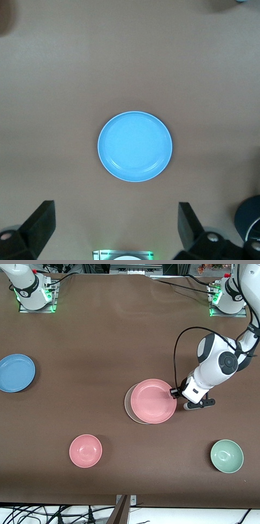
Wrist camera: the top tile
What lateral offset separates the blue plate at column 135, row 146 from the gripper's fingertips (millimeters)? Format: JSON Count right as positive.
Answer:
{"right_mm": 22}
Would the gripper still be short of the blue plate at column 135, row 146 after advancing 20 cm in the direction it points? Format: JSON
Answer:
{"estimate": true}
